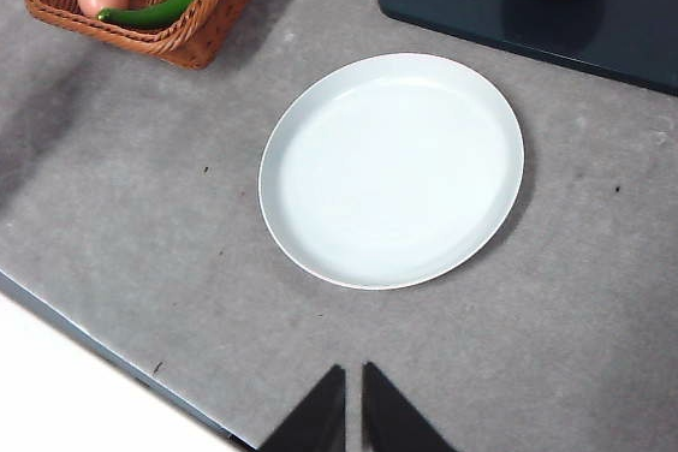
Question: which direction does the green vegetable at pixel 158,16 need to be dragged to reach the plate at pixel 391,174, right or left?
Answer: right

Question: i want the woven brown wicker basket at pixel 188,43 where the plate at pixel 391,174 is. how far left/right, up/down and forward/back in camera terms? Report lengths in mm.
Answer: 159 right, 111 down, 47 back

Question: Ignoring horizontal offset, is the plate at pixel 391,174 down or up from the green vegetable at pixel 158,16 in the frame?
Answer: down

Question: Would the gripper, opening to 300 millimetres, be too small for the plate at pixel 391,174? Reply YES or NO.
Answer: NO

